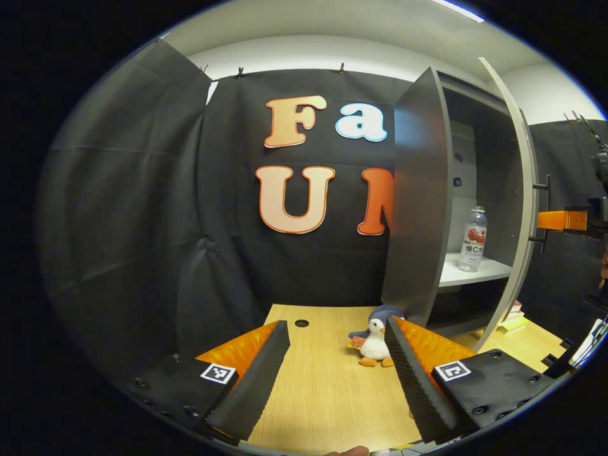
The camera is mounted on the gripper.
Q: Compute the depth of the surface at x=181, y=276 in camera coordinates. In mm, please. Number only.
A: 697
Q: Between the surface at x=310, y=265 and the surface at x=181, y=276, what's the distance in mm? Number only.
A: 562
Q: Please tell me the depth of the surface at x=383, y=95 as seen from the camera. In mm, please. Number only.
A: 777
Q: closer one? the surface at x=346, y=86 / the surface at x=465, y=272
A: surface at x=465, y=272
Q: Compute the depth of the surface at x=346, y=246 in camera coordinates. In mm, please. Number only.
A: 849
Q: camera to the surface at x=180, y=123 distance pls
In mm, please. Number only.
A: 652
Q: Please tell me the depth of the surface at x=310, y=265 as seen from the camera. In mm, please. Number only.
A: 874
